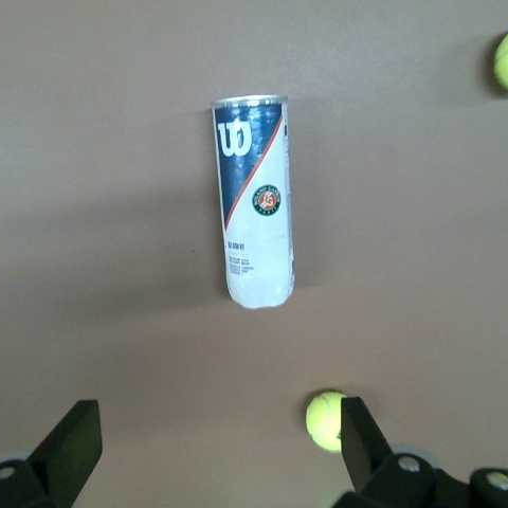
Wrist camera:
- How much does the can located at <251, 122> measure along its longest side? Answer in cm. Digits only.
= 20.6
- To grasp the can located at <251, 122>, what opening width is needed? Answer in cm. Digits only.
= 6.9
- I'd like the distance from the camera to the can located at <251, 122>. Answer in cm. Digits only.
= 36.3
